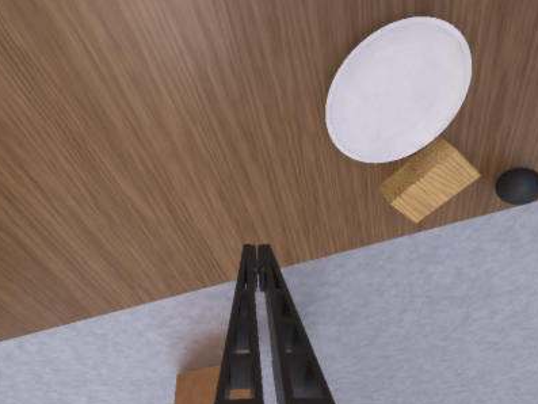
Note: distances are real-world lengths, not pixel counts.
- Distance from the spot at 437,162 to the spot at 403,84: 9 cm
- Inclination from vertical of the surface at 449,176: 90 degrees
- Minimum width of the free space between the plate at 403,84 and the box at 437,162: 1 cm
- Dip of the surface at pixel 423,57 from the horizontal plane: 0 degrees
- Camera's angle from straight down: 37 degrees
